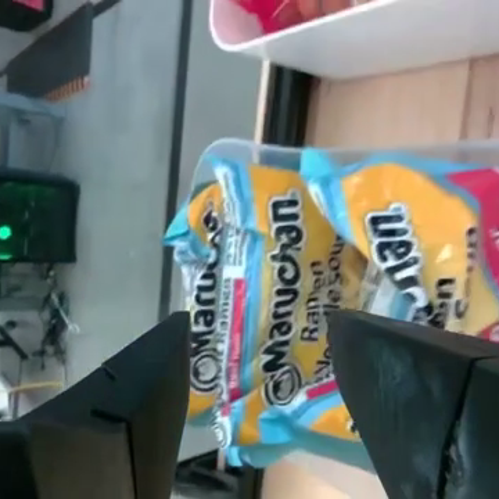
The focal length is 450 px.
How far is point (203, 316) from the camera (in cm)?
19.9
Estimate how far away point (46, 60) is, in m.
2.691
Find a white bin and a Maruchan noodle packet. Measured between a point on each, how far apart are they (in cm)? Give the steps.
White bin: pixel (388, 35), depth ≈ 19.7 cm
Maruchan noodle packet: pixel (191, 236), depth ≈ 20.9 cm
Offset across the image ≈ 12.5 cm
Depth offset = 20.9 − 19.7 = 1.2 cm
Distance = √(offset across the image² + depth offset²) = √(12.5² + 1.2²) = 12.6 cm
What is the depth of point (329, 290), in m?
0.183
